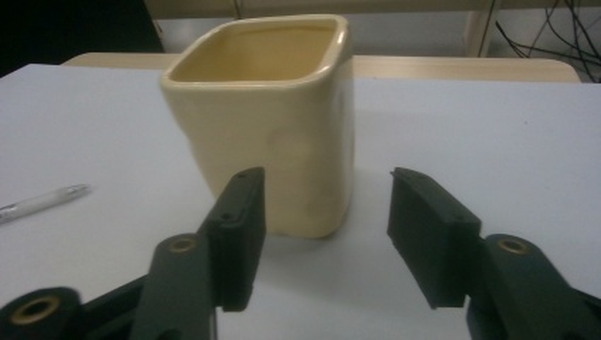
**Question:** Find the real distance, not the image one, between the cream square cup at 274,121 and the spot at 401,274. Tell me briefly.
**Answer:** Roughly 0.115 metres in a straight line.

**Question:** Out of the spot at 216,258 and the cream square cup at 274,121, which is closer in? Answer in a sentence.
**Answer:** Pretty sure it's the spot at 216,258.

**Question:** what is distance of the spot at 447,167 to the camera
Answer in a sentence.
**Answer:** That's 0.233 metres.

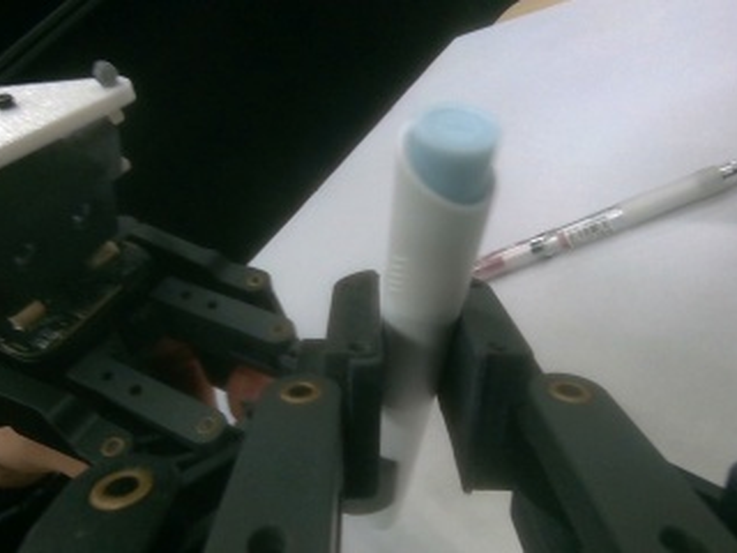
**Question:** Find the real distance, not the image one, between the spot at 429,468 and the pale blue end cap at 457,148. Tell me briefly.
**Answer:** Roughly 0.172 metres in a straight line.

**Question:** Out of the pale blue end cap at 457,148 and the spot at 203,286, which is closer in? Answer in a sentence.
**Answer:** Pretty sure it's the pale blue end cap at 457,148.

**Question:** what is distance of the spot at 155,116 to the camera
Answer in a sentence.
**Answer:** That's 1.089 metres.

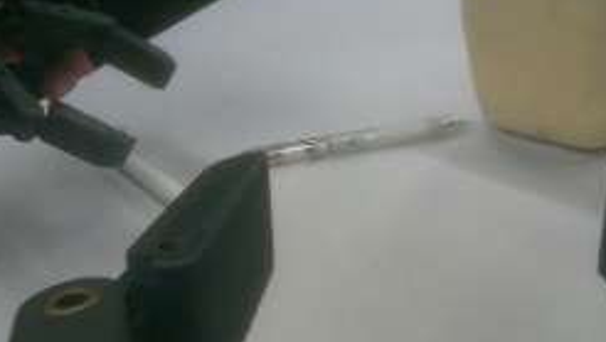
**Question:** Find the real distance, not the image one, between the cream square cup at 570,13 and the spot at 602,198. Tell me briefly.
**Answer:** Roughly 0.087 metres in a straight line.

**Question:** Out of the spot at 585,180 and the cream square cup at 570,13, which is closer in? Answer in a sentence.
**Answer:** Pretty sure it's the cream square cup at 570,13.

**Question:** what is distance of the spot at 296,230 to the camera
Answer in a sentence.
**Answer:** That's 0.284 metres.

